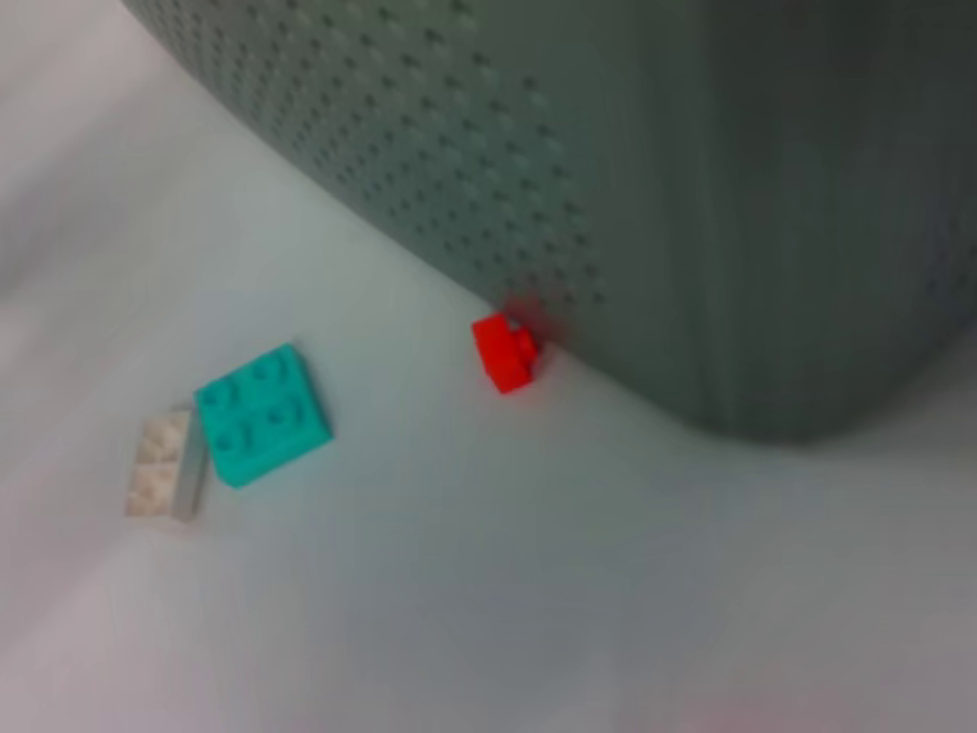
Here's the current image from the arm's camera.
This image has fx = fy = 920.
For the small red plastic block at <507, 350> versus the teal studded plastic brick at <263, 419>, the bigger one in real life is the teal studded plastic brick.
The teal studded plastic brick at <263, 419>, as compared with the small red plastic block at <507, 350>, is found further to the left in the image.
